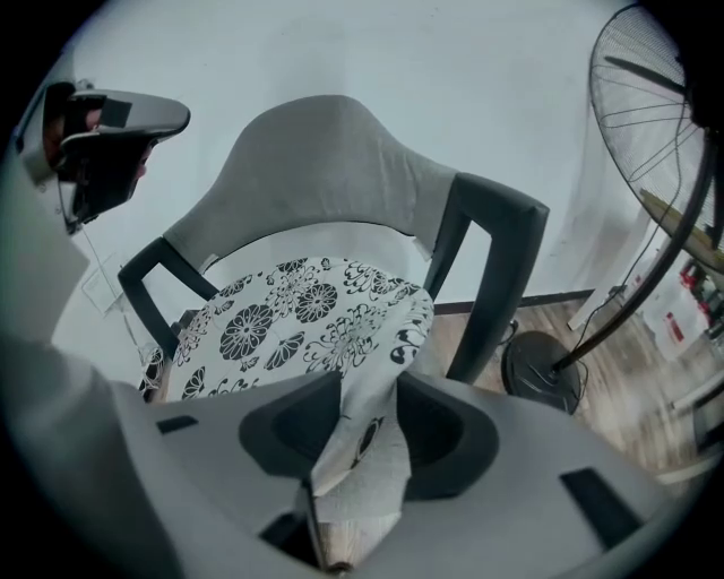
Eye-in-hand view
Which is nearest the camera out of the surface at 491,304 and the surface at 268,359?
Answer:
The surface at 491,304.
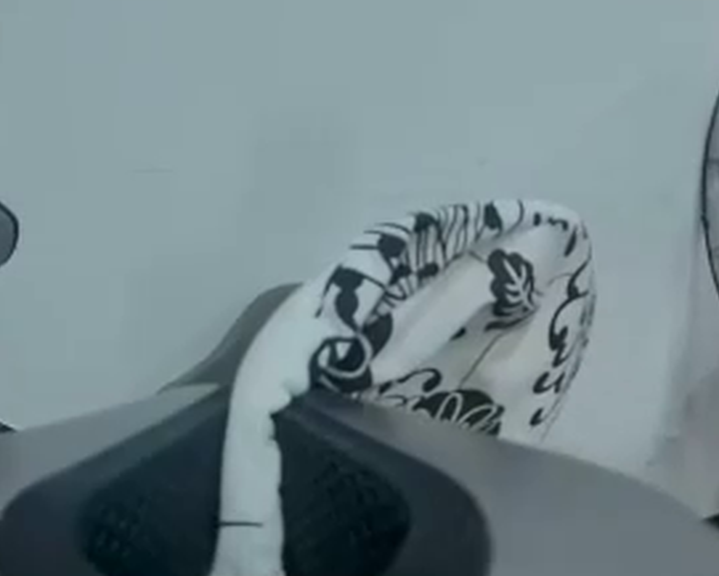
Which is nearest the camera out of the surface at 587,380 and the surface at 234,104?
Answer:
The surface at 234,104.
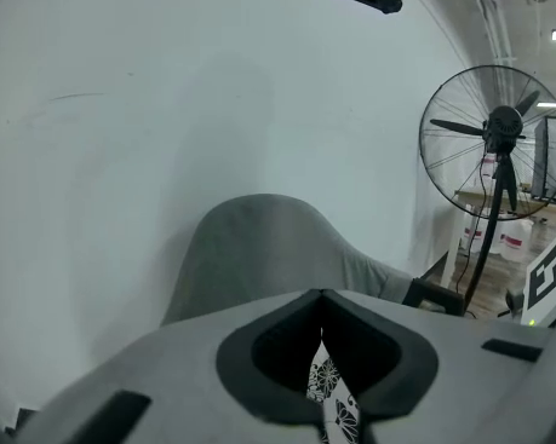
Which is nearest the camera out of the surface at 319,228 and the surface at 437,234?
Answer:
The surface at 319,228.
